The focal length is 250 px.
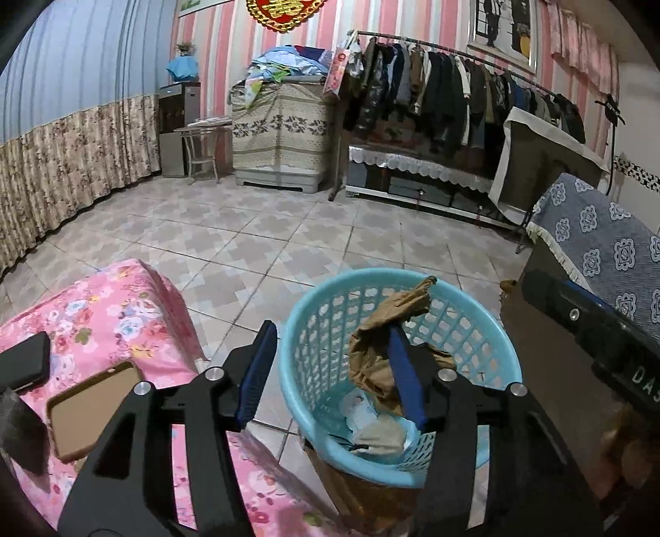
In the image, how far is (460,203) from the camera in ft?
5.880

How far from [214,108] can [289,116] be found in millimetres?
1128

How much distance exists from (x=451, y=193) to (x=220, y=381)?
205.2cm

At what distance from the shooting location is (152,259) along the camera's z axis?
3.498ft

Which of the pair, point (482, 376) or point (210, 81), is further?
point (210, 81)

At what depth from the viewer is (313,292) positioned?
26.0 centimetres

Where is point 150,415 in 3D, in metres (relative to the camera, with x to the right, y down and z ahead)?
(-0.051, 0.043, 0.049)

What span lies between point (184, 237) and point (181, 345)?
1.238m

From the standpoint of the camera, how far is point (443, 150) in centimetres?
150.4

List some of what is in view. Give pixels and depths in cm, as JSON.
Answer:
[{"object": "blue basket", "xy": [487, 343], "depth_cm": 24.9}]

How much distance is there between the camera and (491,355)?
238 millimetres

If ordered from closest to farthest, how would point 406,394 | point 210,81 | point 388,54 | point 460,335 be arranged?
1. point 406,394
2. point 460,335
3. point 388,54
4. point 210,81

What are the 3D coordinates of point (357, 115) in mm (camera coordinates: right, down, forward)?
(200, -1061, 1610)

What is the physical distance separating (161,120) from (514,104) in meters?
3.157

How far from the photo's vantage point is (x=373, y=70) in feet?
4.327

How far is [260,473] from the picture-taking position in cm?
13.6

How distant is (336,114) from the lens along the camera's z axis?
1.775 metres

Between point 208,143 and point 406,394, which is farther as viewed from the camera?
point 208,143
